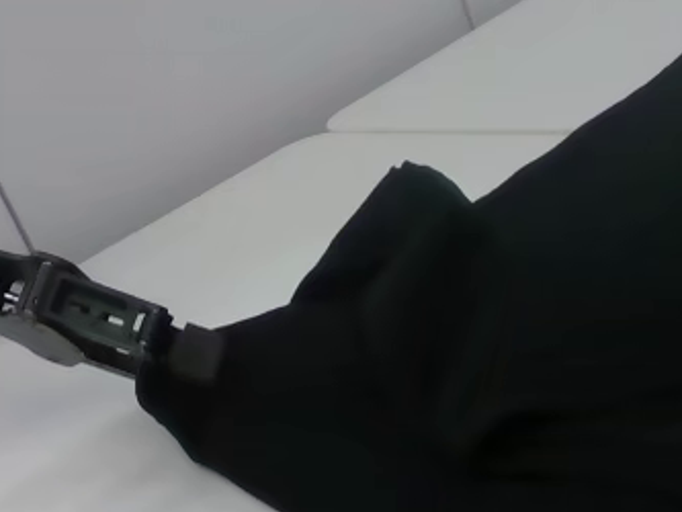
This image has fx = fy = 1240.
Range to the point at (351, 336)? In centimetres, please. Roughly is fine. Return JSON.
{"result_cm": 49}
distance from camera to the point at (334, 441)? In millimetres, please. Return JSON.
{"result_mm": 445}
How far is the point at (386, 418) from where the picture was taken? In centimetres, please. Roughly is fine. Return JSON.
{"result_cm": 45}
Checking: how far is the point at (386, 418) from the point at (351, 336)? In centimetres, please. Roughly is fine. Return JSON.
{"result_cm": 6}
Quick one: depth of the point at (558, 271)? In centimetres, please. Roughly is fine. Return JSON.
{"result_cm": 51}
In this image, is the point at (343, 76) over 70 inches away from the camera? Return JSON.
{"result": false}
